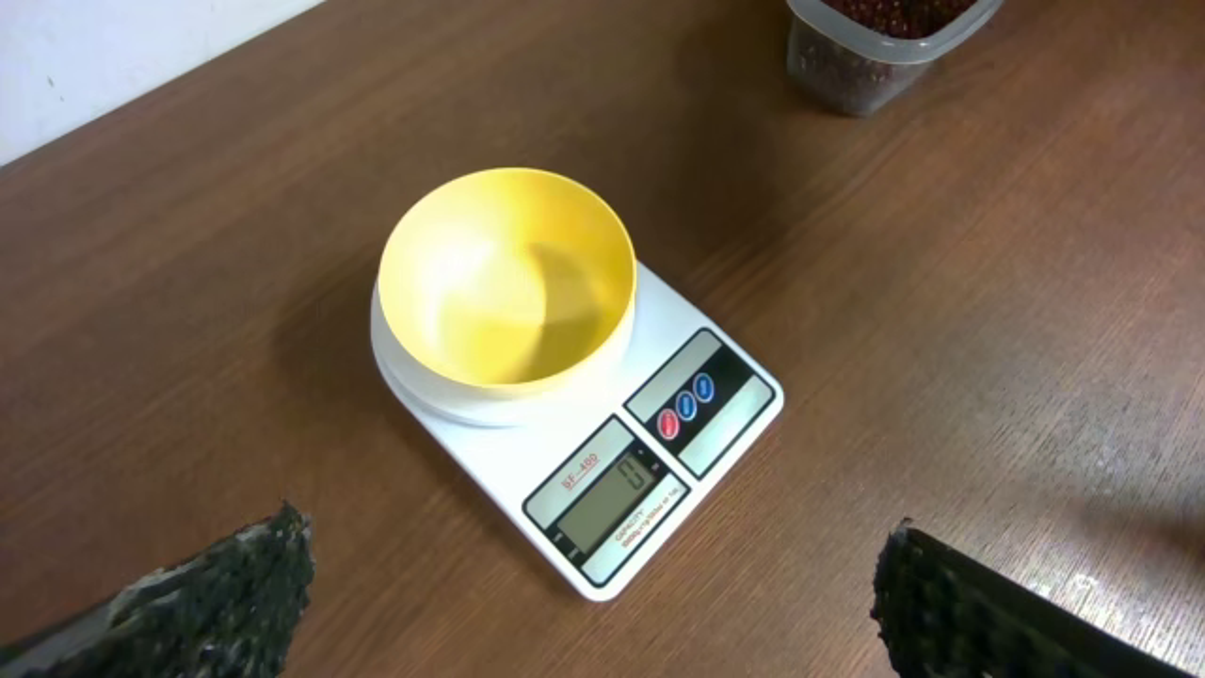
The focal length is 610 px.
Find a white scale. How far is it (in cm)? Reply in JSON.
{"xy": [595, 473], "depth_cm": 30.9}
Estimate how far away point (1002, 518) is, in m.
0.325
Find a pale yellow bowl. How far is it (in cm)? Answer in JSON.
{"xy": [509, 262], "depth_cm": 33.5}
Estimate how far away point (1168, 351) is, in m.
0.372
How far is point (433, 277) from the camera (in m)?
0.321
